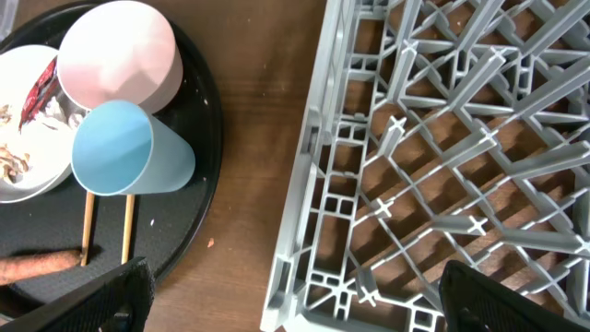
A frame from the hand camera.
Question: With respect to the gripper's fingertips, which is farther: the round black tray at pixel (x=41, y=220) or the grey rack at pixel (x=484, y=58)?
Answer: the round black tray

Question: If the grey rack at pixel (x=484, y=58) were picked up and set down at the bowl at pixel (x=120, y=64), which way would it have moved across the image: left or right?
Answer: left

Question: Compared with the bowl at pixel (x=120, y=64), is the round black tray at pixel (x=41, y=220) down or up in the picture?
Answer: down

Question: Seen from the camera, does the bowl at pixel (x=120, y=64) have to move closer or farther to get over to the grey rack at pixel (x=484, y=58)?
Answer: closer

